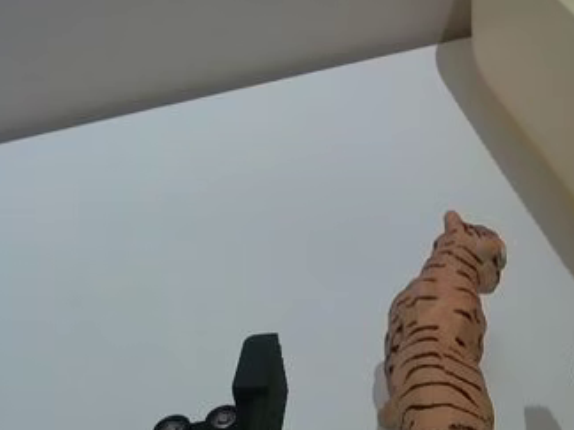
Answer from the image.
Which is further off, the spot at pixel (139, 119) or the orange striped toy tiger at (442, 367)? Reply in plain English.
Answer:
the spot at pixel (139, 119)
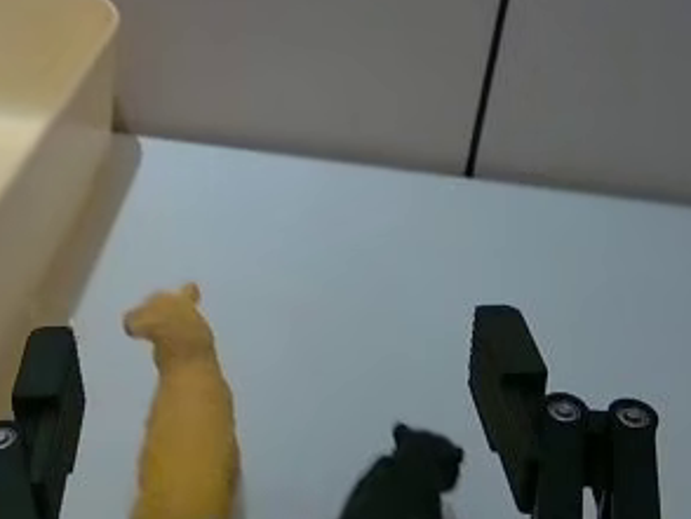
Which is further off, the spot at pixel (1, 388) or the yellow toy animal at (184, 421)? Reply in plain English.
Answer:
the spot at pixel (1, 388)
